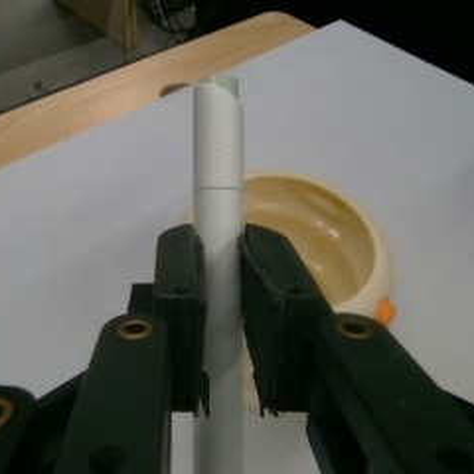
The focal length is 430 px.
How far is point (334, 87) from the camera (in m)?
0.451
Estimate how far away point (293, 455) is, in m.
0.229
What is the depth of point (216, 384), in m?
0.094
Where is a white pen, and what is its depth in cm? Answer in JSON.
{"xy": [218, 228], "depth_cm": 9.8}
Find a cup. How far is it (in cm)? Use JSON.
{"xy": [320, 232], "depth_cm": 23.2}
